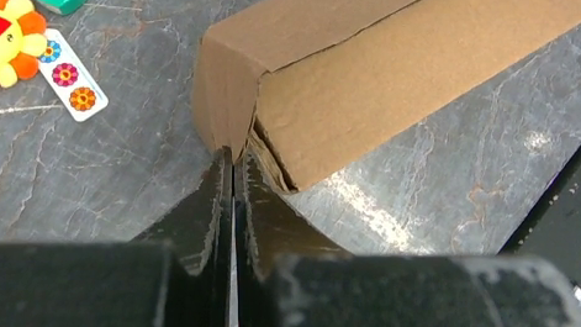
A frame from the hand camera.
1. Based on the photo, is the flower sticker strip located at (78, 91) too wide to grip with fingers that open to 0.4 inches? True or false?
true
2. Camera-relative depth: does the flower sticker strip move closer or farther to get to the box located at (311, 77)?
closer
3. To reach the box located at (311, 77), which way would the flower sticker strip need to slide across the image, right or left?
right
